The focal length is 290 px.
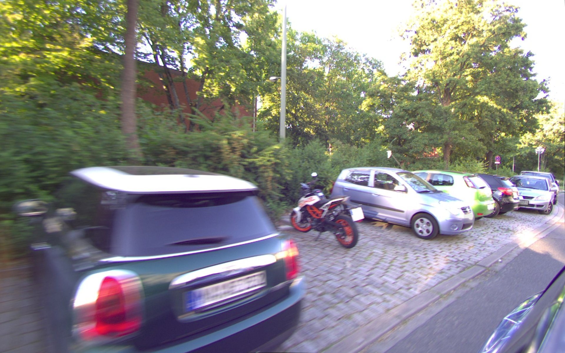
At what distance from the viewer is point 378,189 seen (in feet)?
24.0

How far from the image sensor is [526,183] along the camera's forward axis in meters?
13.9

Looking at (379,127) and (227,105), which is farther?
(379,127)

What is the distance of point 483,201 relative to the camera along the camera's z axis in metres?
7.94

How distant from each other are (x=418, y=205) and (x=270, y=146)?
3.61m

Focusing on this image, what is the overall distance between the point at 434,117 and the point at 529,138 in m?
37.8

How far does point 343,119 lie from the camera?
29576mm

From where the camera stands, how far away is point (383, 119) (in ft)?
57.3

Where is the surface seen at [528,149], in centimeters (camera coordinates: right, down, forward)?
(3468, -320, 4054)

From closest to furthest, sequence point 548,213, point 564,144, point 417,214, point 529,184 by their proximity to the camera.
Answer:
1. point 417,214
2. point 548,213
3. point 529,184
4. point 564,144

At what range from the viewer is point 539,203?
37.1 ft

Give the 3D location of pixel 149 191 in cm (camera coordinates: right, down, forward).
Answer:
(-80, 11, 181)

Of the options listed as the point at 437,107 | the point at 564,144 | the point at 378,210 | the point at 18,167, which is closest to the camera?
the point at 18,167

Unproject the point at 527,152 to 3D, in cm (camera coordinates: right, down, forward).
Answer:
(3443, -276, 4048)

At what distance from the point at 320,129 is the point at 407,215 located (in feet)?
72.5

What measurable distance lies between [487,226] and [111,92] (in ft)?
32.1

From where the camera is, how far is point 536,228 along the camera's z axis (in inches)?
323

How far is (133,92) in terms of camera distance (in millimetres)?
5290

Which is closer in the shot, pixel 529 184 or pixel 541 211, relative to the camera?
pixel 541 211

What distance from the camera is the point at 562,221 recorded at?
32.4 feet

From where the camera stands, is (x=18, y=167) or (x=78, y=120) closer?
(x=18, y=167)

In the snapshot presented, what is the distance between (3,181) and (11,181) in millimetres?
108

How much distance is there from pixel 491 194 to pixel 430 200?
134 inches
